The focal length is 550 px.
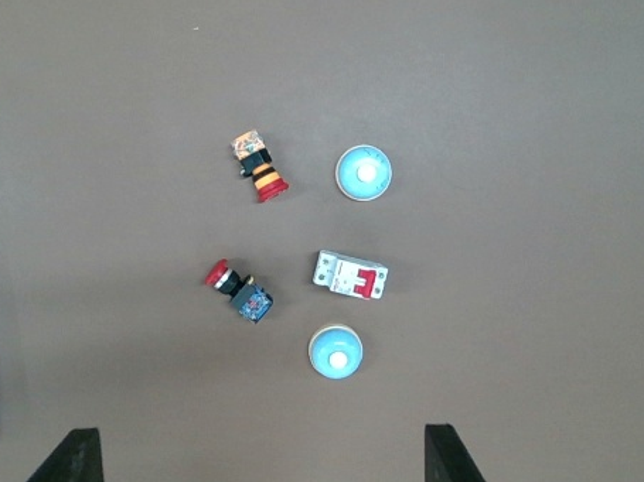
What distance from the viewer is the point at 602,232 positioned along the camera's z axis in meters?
0.670

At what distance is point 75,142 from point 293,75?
26.6 cm

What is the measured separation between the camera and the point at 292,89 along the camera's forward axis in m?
0.634

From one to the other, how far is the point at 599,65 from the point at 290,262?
0.430 meters

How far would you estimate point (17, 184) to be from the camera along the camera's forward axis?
0.625 meters

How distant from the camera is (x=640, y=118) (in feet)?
2.160

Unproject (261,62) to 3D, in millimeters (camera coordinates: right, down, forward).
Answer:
(-71, -206, 628)

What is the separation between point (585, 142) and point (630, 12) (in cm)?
15.8

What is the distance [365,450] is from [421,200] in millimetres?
316

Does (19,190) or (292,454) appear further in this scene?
(292,454)

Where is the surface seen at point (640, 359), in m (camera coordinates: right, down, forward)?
(0.392, 0.147, 0.688)

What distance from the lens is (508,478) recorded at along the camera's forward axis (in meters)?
0.696

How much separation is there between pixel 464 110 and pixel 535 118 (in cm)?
8.5

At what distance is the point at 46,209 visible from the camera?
0.630m

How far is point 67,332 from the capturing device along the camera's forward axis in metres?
0.645

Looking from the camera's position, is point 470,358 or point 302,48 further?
point 470,358

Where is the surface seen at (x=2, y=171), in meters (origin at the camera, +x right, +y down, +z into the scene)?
(-0.375, -0.081, 0.623)

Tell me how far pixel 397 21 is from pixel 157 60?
279 millimetres

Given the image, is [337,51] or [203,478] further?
[203,478]

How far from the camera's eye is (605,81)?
65.2cm

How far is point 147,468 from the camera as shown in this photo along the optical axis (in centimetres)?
66.9
